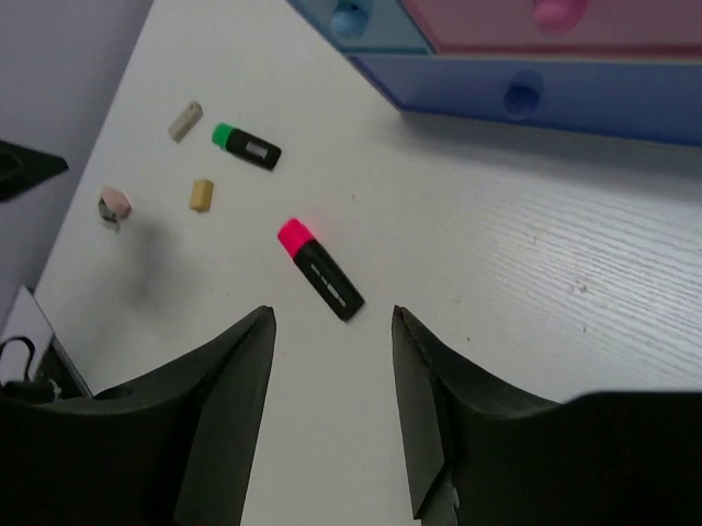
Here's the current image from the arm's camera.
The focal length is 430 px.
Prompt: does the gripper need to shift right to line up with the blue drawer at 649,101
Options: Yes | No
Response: Yes

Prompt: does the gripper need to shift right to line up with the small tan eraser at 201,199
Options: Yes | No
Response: No

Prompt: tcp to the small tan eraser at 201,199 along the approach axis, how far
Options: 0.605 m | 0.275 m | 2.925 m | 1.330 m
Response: 0.275 m

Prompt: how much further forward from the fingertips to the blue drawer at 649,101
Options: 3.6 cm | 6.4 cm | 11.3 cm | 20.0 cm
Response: 11.3 cm

